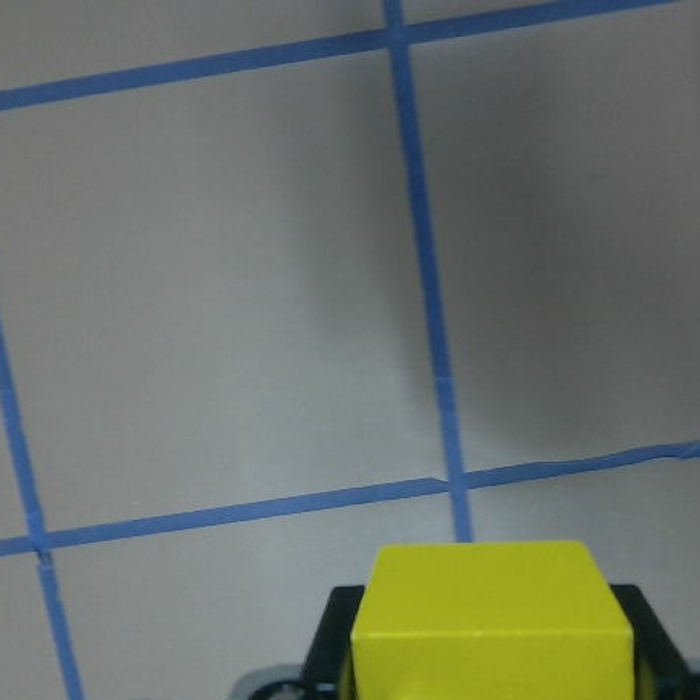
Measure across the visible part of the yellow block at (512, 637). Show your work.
True size ≈ 5.1 cm
Endpoints: (352, 637), (631, 637)
Apparent size = 631 − 352 = 279 px
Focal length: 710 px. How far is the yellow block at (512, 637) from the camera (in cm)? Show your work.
Depth = focal length × true size / apparent size = 710 × 5.1 / 279 = 13.0 cm
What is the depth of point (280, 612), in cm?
41.3
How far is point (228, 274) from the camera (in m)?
0.386
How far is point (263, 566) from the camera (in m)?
0.409
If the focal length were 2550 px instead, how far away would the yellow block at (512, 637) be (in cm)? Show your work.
Depth = focal length × true size / apparent size = 2550 × 5.1 / 279 = 46.6 cm
